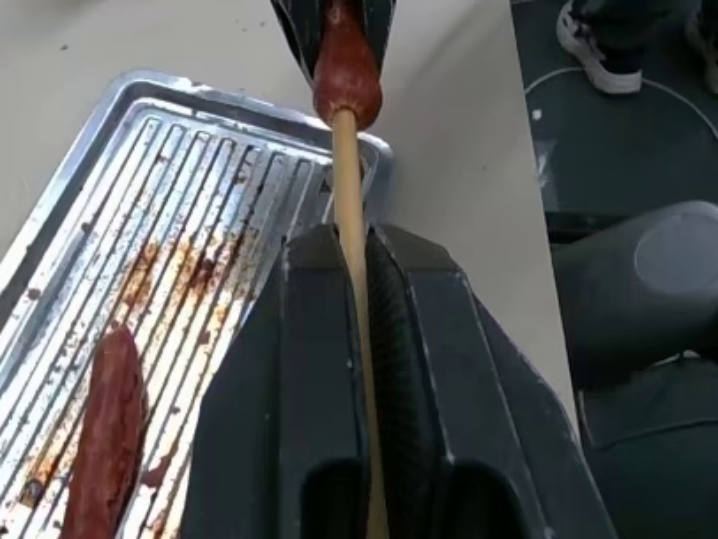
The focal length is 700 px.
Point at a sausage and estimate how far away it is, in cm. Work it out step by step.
Pixel: (105, 470)
Opposite edges: (73, 470), (134, 482)
Apparent size = sqrt((134 - 73)^2 + (482 - 470)^2) = 62 px
True size: about 2.1 cm
Depth = focal length * true size / apparent size = 700 * 2.1 / 62 = 23.7 cm
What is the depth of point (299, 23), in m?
0.16
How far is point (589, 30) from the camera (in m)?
1.47
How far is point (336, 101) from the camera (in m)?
0.14
